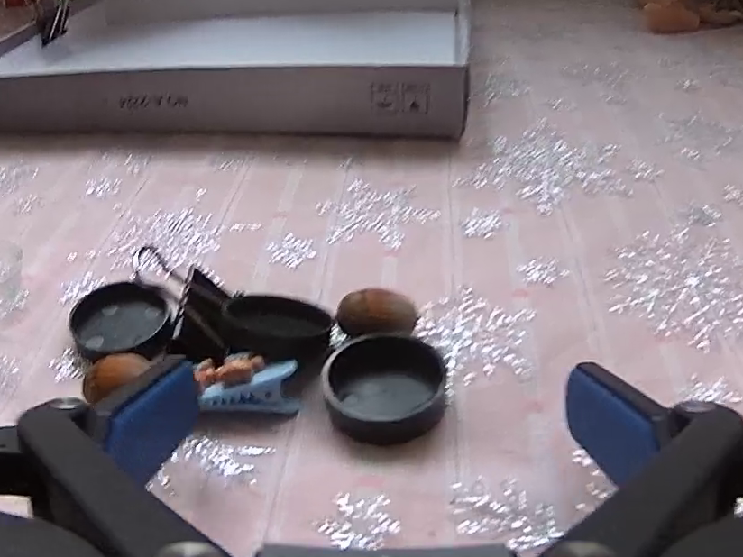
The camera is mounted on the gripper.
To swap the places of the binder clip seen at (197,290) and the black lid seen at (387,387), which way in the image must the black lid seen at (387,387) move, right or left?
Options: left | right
left
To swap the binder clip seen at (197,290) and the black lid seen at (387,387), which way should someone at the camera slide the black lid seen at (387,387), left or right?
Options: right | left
left
